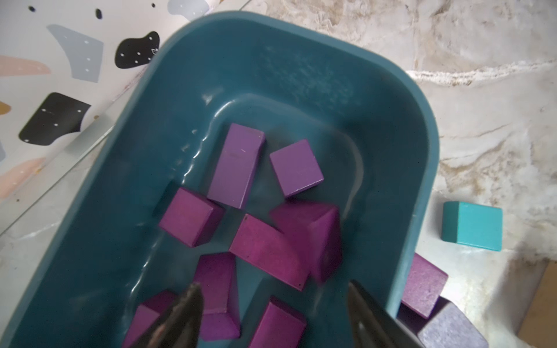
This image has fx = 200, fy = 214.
What is the Euclidean distance from the gripper fingertips to the purple block at (x=233, y=178)?
A) 5.7 inches B) 1.6 inches C) 3.0 inches D) 10.8 inches
C
What is the Euclidean distance from the gripper fingertips to the teal cube at (x=473, y=222)?
A) 1.6 inches B) 0.8 inches C) 5.8 inches D) 3.0 inches
C
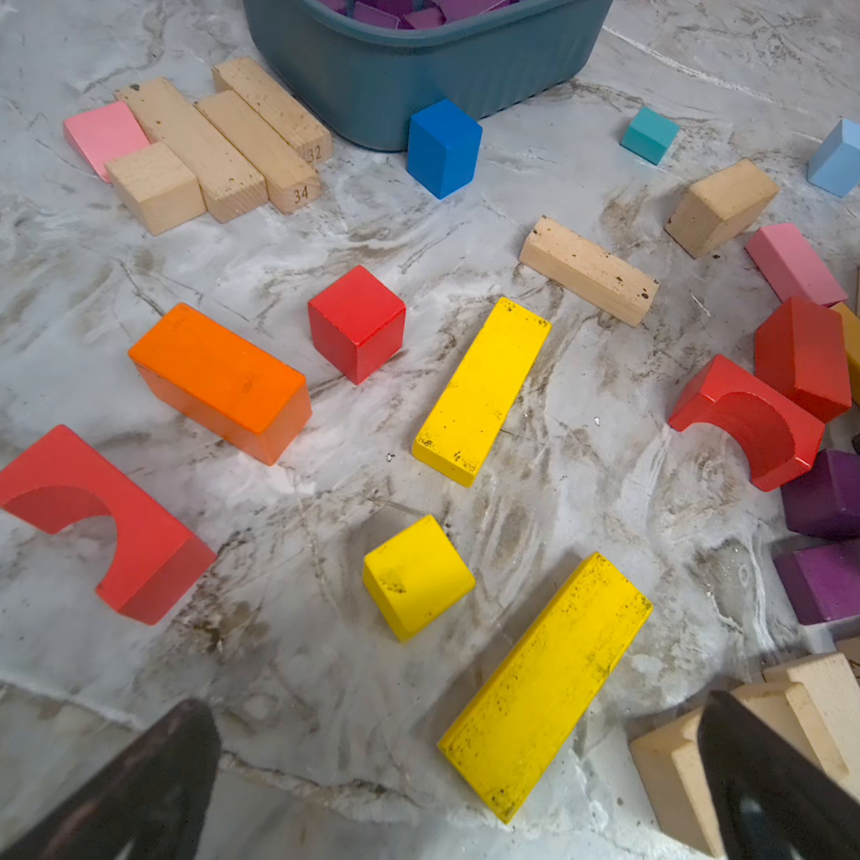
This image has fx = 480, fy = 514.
What is the Euclidean distance from the gripper fingertips to the purple bar at (x=832, y=583)?
A) 14.4 inches B) 3.9 inches C) 7.5 inches
C
What is the Euclidean distance from the gripper fingertips to the yellow bar at (x=507, y=736)?
A) 7.7 inches B) 1.8 inches C) 2.9 inches D) 4.7 inches
C
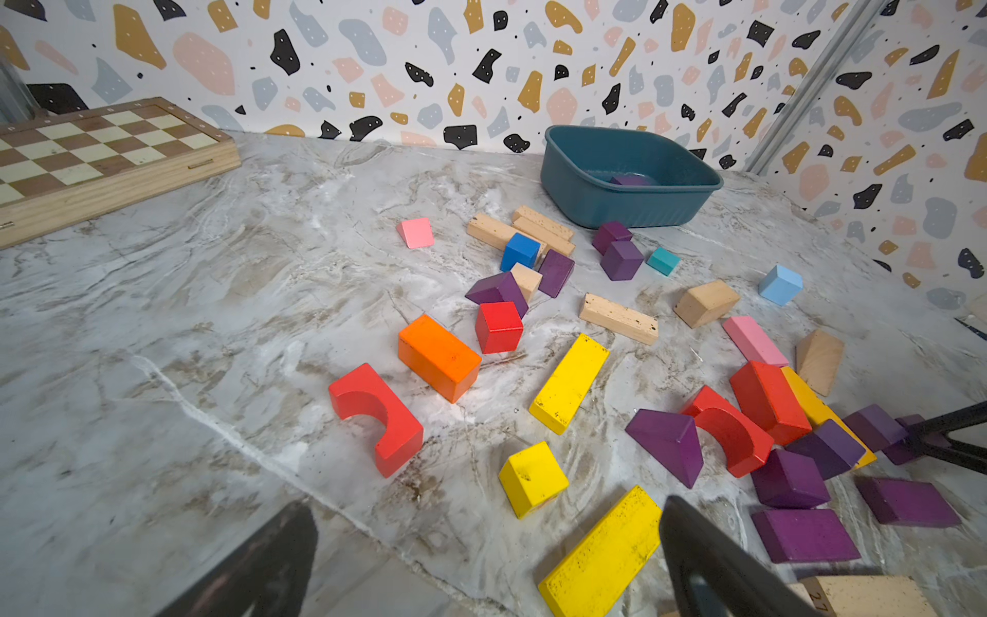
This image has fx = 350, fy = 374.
What is the Euclidean distance from the gripper fingertips to the yellow cube at (x=532, y=476)?
A) 9.1 inches B) 4.4 inches
B
What is the Euclidean distance from the gripper fingertips to the yellow bar at (x=587, y=581)?
A) 8.5 inches B) 5.1 inches
B
